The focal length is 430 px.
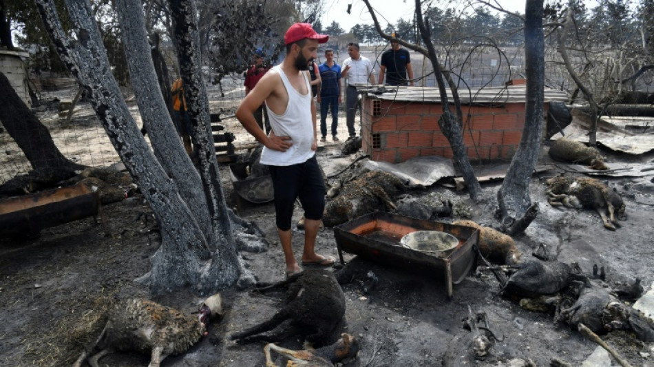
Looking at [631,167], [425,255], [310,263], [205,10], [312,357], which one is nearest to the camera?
[312,357]

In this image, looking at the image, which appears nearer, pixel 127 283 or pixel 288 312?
pixel 288 312

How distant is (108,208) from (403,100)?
4.98 metres

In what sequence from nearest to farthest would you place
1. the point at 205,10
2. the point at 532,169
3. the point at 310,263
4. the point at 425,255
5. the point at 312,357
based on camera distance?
the point at 312,357 → the point at 425,255 → the point at 310,263 → the point at 532,169 → the point at 205,10

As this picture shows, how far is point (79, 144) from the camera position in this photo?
1169 centimetres

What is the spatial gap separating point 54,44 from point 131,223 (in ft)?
10.7

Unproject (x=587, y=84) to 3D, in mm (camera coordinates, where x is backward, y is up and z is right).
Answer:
(-10867, 2525, 6637)

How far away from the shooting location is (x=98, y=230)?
577 centimetres

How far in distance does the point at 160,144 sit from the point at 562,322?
372cm

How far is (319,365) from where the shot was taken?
8.86 ft

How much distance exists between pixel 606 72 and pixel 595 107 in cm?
389

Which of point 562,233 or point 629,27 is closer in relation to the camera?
point 562,233

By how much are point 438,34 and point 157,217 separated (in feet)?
16.7

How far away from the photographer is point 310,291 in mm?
3193

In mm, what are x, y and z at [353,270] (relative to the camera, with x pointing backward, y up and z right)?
(-4145, -849, 257)

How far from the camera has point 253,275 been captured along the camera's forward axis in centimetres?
410

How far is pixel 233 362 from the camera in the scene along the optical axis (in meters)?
2.99

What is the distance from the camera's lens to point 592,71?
36.0ft

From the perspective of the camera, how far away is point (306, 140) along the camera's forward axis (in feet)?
12.3

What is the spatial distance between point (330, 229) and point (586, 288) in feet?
9.60

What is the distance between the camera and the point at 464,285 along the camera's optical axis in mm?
3934

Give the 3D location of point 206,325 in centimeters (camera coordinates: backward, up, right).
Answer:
(-336, -112, -95)

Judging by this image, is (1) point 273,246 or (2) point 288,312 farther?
(1) point 273,246
